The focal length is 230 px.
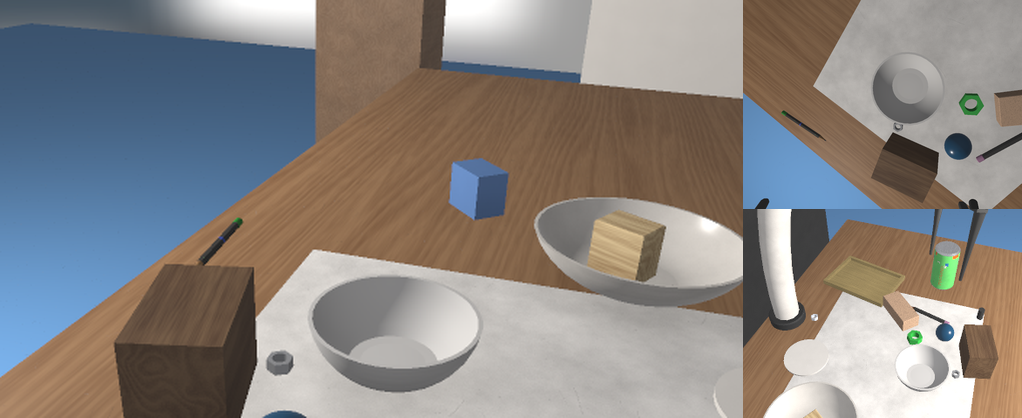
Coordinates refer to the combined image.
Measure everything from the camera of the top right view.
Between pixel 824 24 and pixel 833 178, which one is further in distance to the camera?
pixel 833 178

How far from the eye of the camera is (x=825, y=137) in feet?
1.548

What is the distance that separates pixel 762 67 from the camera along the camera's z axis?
1.551ft

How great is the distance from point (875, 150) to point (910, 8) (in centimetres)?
26.3

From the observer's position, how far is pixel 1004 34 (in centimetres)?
34.3

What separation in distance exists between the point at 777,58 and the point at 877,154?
0.278 metres

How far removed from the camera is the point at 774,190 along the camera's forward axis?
1.443 metres

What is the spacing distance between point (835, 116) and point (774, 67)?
0.532ft

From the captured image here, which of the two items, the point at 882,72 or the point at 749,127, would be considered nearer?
the point at 882,72

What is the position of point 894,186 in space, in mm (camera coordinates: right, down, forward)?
(19, 132, 369)

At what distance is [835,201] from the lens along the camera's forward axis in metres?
1.335

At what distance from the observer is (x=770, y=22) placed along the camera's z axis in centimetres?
44.3

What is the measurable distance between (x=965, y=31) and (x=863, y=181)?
1.122 feet

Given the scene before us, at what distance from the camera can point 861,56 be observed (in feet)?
1.343

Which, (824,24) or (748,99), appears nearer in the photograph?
(824,24)

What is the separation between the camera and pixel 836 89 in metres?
0.438

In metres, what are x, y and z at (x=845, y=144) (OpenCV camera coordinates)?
(-0.076, 0.082, 0.464)
